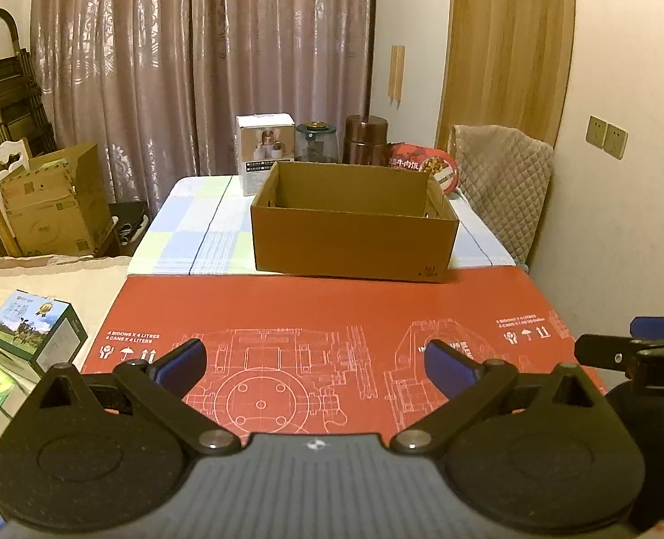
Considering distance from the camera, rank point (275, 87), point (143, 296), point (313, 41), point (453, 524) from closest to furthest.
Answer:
point (453, 524), point (143, 296), point (313, 41), point (275, 87)

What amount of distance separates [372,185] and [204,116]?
115.8 cm

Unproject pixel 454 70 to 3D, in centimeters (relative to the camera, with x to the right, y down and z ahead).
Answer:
(35.4, -55.8, 79.0)

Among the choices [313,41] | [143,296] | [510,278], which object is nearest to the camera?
[143,296]

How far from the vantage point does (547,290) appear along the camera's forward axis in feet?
3.592

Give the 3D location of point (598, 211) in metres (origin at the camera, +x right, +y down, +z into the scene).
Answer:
(0.855, -0.175, 0.815)

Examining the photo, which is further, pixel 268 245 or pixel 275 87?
pixel 275 87

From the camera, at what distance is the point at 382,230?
20.50 inches

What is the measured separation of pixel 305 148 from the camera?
79.6 centimetres

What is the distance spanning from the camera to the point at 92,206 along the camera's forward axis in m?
1.071

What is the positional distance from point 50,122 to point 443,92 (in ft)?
6.628

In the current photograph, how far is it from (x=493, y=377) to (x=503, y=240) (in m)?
1.130

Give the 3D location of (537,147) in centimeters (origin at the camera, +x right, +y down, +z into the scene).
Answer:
(67.6, -39.2, 90.1)

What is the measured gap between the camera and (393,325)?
0.504 metres

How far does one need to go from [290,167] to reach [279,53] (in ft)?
3.561

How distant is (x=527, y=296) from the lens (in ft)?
1.858

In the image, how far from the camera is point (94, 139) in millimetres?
1412

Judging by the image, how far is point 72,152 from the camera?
3.155 feet

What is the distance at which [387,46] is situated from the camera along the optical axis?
1.197 metres

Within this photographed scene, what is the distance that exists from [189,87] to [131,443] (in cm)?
173.8

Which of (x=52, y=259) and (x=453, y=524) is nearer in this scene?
(x=453, y=524)

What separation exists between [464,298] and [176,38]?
1.657 m
